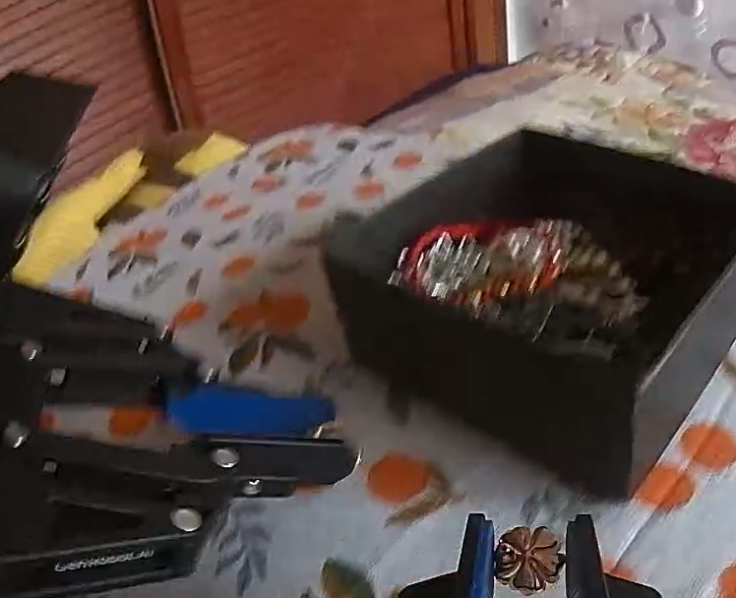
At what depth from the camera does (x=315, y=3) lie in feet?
3.410

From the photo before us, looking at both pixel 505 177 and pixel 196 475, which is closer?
pixel 196 475

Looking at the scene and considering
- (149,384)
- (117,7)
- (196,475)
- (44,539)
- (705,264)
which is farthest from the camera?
(117,7)

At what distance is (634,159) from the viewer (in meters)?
0.236

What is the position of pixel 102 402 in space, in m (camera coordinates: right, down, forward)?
(-0.092, 0.031, 0.191)

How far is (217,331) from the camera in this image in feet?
0.966

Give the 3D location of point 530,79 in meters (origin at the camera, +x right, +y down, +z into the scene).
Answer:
(0.320, -0.477, 1.205)

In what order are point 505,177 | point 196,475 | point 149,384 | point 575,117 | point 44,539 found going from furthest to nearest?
point 575,117 → point 505,177 → point 149,384 → point 196,475 → point 44,539

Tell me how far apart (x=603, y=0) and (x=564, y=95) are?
1102mm

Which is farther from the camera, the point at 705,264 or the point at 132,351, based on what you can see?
the point at 705,264

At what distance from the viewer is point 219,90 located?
97.4 centimetres

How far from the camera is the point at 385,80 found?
1.230m

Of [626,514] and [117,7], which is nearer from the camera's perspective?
[626,514]

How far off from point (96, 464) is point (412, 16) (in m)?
1.265

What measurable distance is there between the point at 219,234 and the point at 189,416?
204 millimetres

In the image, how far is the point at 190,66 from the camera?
915 millimetres

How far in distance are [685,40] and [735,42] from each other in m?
0.183

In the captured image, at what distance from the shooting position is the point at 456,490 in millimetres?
190

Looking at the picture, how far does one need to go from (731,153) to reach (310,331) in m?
0.952

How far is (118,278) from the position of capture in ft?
1.213

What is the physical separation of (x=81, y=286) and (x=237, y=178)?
14.1 centimetres

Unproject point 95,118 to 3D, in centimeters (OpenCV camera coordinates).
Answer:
(-44.1, -28.9, 86.2)

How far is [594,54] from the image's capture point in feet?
4.288
